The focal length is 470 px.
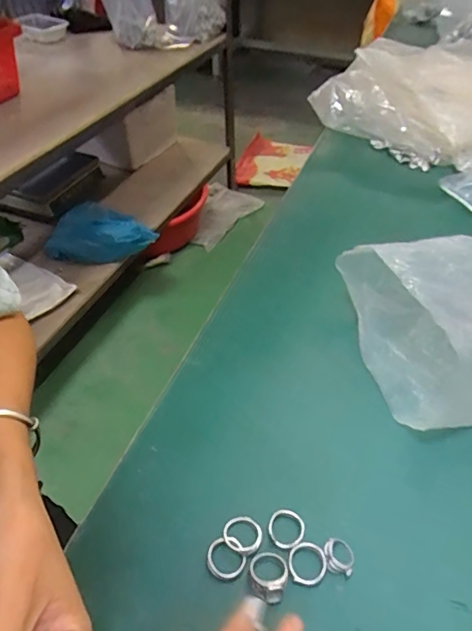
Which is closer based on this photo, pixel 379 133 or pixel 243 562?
pixel 243 562

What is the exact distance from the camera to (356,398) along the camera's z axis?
0.358 meters

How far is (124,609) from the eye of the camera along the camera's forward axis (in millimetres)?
255

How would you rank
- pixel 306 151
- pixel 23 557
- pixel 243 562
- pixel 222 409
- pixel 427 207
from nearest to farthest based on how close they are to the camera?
pixel 23 557 → pixel 243 562 → pixel 222 409 → pixel 427 207 → pixel 306 151

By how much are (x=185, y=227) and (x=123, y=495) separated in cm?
147.8

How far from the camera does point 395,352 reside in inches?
15.22

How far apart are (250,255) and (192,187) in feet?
4.237

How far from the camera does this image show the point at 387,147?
654mm

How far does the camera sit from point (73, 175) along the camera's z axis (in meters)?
1.556

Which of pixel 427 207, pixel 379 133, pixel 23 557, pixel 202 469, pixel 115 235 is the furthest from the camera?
pixel 115 235

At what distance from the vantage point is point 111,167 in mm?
1650

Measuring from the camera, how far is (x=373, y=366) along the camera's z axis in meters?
0.378

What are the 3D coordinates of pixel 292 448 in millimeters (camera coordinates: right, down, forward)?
(40, 94, 335)

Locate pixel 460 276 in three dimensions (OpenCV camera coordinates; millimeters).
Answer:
(160, -28, 335)

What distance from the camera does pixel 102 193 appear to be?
160.7 centimetres

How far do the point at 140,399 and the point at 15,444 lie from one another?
922mm

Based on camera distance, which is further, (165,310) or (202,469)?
(165,310)

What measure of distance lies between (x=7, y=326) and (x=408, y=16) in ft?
3.752

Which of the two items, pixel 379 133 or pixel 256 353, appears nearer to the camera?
pixel 256 353

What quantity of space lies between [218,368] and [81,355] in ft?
3.830

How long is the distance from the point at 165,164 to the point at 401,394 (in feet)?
4.974

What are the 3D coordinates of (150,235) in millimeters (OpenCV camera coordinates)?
(-236, -222, 1299)

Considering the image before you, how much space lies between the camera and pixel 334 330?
0.407m
